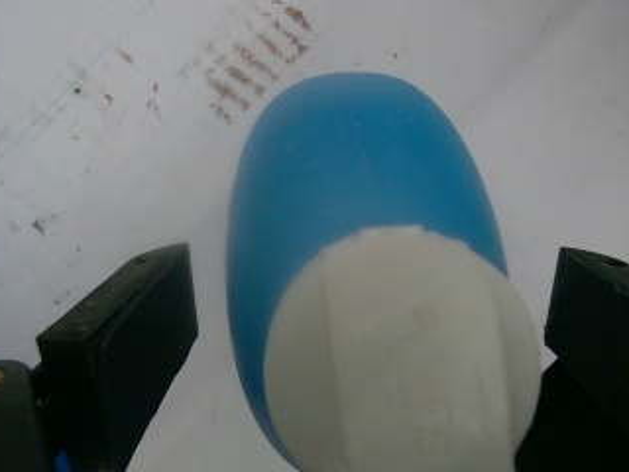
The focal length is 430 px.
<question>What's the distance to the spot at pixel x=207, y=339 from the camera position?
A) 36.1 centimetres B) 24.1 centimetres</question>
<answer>B</answer>
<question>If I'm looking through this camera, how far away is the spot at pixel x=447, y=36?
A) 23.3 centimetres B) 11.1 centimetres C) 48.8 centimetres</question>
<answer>A</answer>
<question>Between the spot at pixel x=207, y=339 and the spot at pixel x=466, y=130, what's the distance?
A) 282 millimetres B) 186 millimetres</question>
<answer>B</answer>
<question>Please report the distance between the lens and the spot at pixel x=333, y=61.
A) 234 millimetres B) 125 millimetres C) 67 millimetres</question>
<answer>A</answer>
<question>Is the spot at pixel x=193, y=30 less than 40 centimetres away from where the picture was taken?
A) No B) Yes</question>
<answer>B</answer>
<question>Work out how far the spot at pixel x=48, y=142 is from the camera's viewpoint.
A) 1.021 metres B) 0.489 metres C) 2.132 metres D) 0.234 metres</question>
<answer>D</answer>
